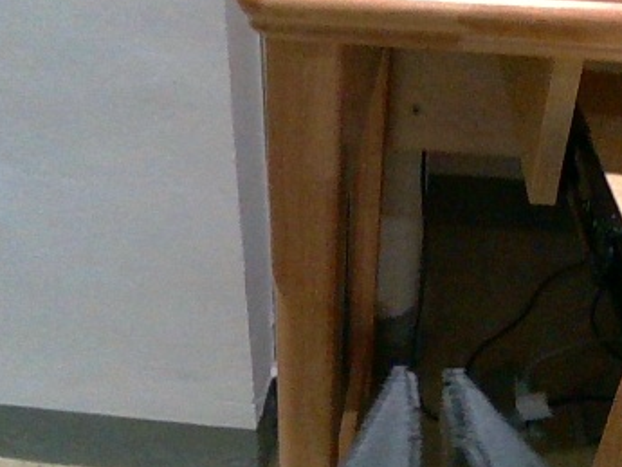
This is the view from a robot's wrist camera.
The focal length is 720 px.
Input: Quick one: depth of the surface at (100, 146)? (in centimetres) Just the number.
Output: 69.9
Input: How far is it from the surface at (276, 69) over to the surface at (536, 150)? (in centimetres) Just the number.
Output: 13.0
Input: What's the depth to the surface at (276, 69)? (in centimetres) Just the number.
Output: 33.6
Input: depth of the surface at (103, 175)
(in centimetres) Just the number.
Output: 71.7
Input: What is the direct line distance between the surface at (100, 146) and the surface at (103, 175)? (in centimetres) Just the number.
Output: 3.1
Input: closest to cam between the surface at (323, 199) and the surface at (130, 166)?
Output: surface at (323, 199)
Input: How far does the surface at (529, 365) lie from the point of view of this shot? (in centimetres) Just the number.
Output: 116.3
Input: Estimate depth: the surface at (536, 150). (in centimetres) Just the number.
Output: 34.2
